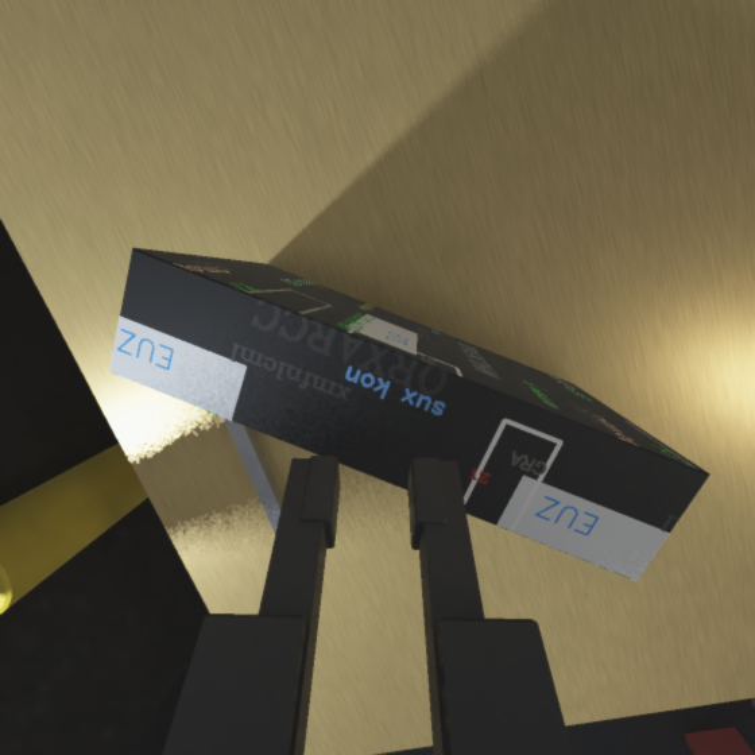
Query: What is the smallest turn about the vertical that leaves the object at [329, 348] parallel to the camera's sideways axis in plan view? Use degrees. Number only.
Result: 21
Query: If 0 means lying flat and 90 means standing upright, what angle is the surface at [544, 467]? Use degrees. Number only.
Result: 0
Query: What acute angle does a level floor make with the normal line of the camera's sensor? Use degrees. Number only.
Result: 75
